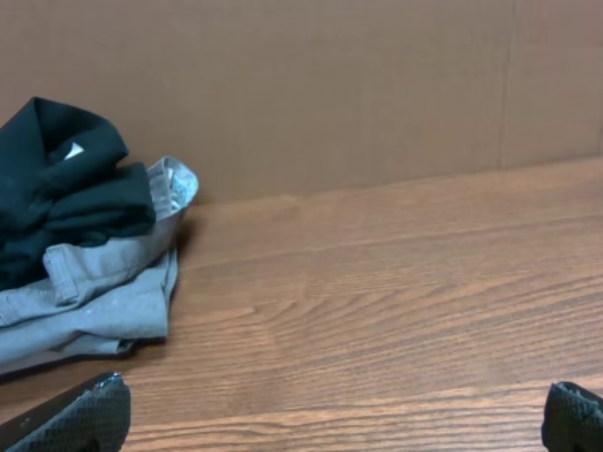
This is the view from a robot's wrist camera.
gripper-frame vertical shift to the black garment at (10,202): down 49 mm
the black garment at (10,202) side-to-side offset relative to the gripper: left 261 mm
